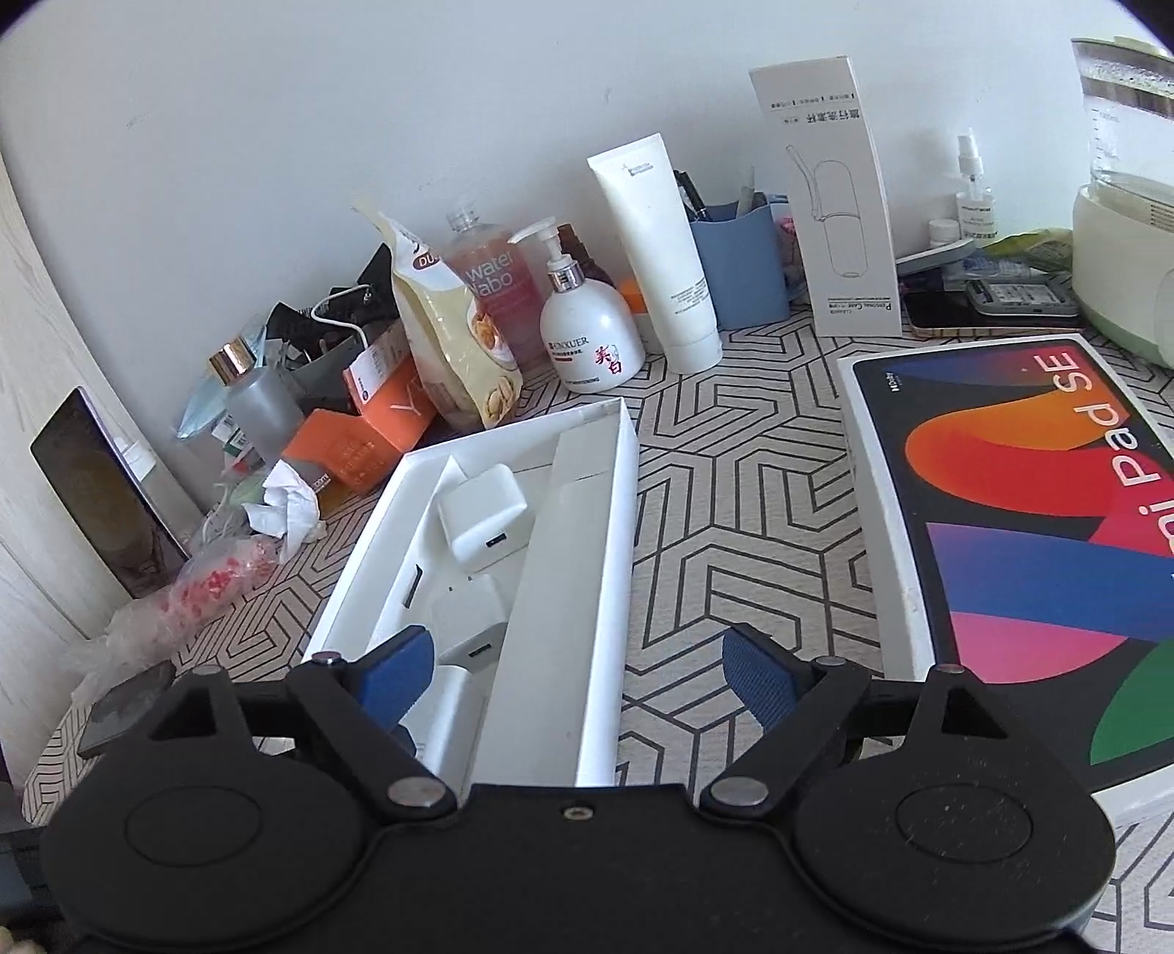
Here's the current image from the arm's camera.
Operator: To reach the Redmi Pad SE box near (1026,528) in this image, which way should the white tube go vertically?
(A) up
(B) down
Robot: B
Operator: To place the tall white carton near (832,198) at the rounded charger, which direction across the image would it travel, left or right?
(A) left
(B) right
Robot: A
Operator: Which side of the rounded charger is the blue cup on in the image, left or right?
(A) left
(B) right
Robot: B
